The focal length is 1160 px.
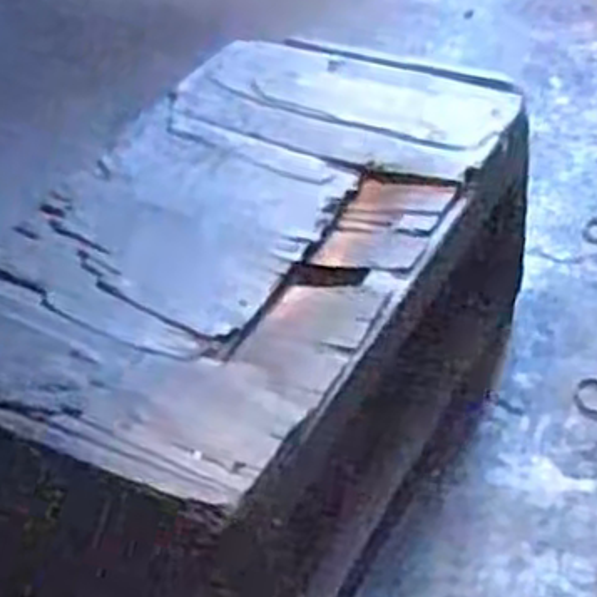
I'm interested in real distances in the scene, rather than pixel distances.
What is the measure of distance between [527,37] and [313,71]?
0.591 metres

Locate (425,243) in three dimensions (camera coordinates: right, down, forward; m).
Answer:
(0.097, -0.042, 0.882)

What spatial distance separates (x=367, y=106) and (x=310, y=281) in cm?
20.1

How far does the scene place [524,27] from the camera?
5.169 ft

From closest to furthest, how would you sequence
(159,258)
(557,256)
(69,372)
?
(69,372) → (159,258) → (557,256)

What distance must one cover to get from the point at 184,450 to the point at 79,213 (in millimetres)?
265

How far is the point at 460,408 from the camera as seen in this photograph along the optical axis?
1.053 meters

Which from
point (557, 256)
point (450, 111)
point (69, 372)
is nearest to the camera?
point (69, 372)

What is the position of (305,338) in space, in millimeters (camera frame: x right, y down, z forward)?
(5, 28, 828)

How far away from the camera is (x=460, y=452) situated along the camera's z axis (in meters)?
1.023

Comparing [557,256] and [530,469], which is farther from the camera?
[557,256]

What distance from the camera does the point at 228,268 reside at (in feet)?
2.915

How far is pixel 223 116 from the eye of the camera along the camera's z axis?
1.003 m

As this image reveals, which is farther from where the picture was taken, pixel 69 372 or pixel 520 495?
pixel 520 495

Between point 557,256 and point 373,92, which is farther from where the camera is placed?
point 557,256

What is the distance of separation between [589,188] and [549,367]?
296 mm

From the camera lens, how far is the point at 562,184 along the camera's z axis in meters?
1.297

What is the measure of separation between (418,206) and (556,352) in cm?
25.1

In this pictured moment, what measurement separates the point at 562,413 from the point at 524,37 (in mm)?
693

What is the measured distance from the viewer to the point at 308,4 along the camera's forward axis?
2070 mm

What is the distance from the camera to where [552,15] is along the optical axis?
5.211 ft

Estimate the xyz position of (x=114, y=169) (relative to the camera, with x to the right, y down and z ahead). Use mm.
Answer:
(-152, -106, 957)

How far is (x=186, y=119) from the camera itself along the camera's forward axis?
998 mm
